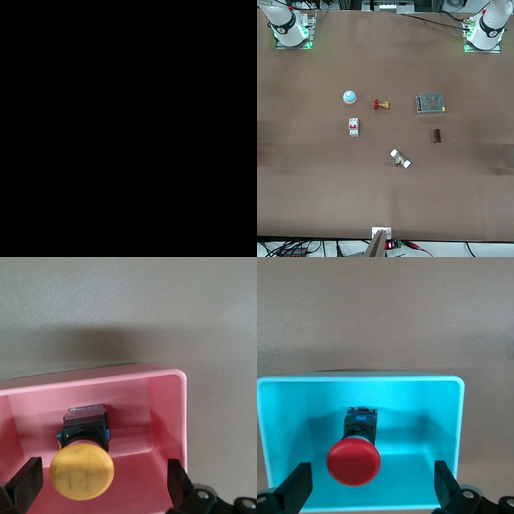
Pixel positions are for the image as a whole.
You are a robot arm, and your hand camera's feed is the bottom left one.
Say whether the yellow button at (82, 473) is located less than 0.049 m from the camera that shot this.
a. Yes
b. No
b
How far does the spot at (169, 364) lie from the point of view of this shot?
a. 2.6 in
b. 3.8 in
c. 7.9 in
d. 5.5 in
c
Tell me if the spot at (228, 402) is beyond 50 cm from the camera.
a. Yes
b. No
b
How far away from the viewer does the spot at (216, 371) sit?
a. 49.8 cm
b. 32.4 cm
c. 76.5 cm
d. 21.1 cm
d
